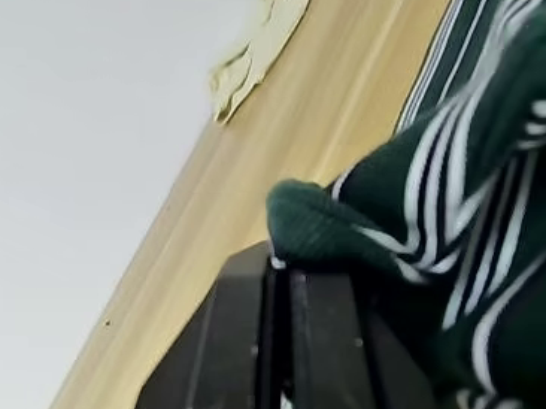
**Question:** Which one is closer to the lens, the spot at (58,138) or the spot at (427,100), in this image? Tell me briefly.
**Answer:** The spot at (427,100), it seems.

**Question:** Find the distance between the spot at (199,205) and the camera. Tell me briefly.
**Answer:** Approximately 47.4 cm.

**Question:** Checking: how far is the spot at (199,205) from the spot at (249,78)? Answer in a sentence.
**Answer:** My estimate is 16.7 cm.

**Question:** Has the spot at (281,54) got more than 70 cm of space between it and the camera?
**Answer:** Nope

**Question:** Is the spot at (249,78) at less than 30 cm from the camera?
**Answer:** Nope

